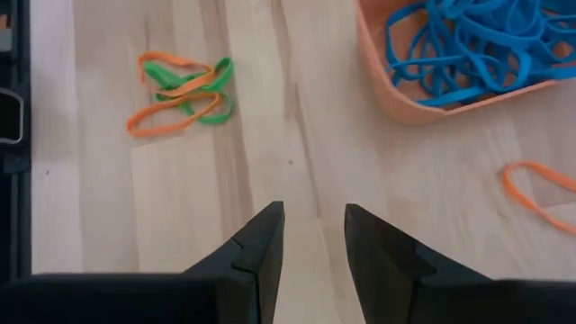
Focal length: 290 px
Input: Which way should the gripper drift, right or left, to steer clear of the orange basket at pixel (x=397, y=94)?
Output: Left
Input: Would turning the camera left swing it away from or toward the orange-and-green knot at pixel (x=178, y=90)?
Output: Toward
